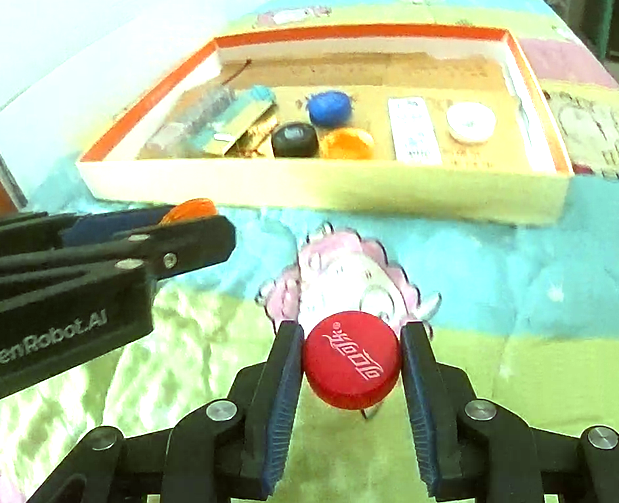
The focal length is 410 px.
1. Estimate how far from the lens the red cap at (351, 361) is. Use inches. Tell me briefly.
Roughly 4.4 inches.
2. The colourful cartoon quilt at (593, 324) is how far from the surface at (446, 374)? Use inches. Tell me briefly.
I'd say 3.9 inches.
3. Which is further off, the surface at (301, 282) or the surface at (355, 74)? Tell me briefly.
The surface at (355, 74) sits farther back.
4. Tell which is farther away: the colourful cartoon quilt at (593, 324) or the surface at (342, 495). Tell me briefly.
the colourful cartoon quilt at (593, 324)
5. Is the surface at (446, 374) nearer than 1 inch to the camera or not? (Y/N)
N
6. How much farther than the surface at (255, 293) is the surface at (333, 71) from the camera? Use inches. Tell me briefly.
The surface at (333, 71) is farther by 5.8 inches.
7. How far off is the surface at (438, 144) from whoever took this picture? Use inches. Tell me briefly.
Looks like 9.2 inches.
